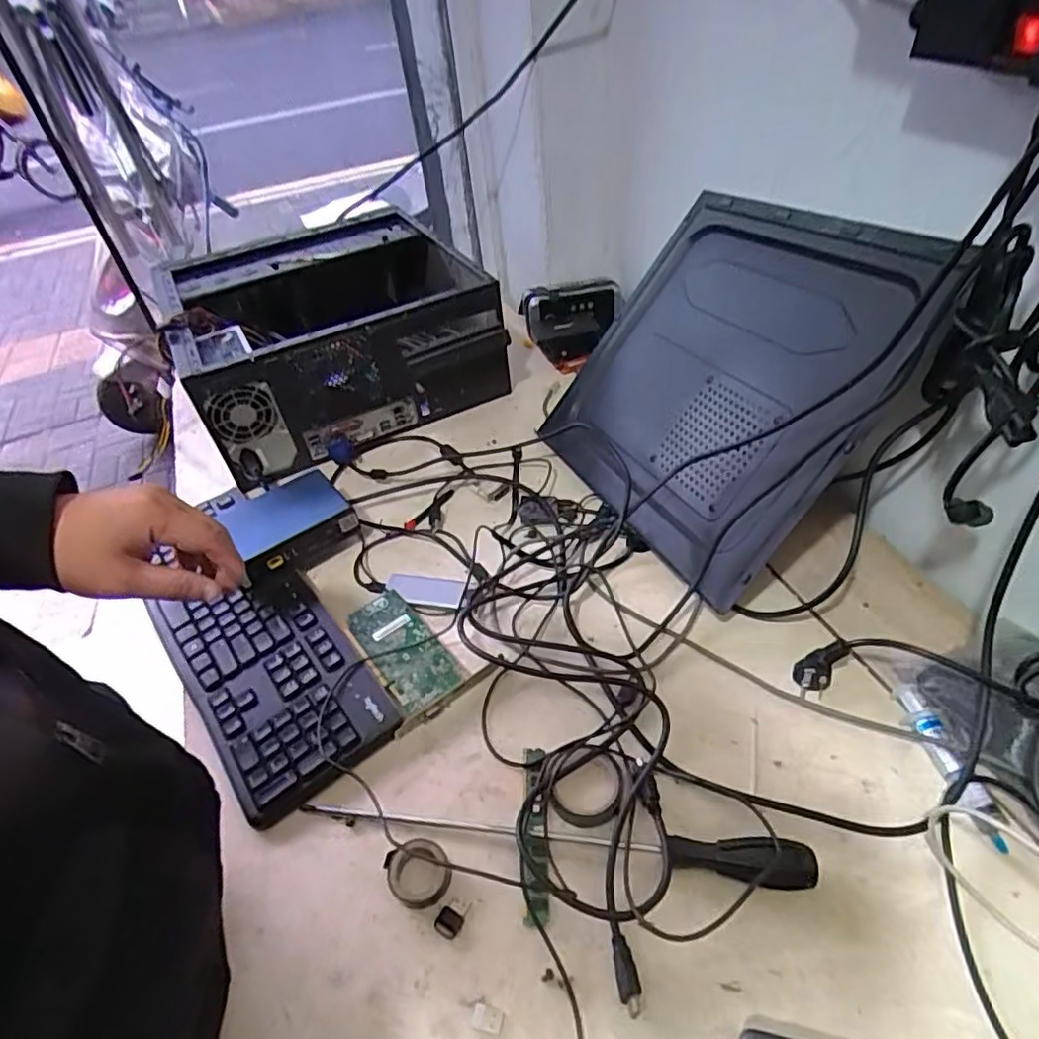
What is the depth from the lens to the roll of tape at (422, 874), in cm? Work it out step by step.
Opposite edges: (418, 838), (418, 910)
Actual size across the line of sight ≈ 5.5 cm
Size in pixels = 910 − 838 = 72 px
Focal length ≈ 630 px
Depth = focal length × actual size / size in pixels = 630 × 5.5 / 72 = 48.1 cm
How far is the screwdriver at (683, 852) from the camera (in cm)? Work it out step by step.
Opposite edges: (304, 806), (817, 881)
Actual size across the line of sight ≈ 39.9 cm
Size in pixels = √((817 − 304)² + (881 − 806)²) = 518 px
Depth = focal length × actual size / size in pixels = 630 × 39.9 / 518 = 48.5 cm
